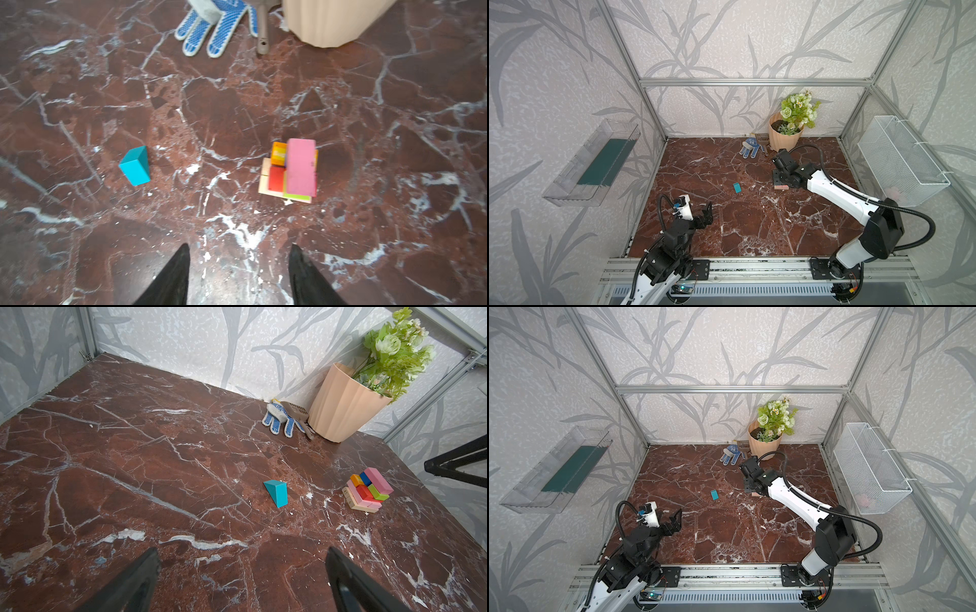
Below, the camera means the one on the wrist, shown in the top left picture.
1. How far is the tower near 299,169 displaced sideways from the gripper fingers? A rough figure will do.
My estimate is 3 in right.
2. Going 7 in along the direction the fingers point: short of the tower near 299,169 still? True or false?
false
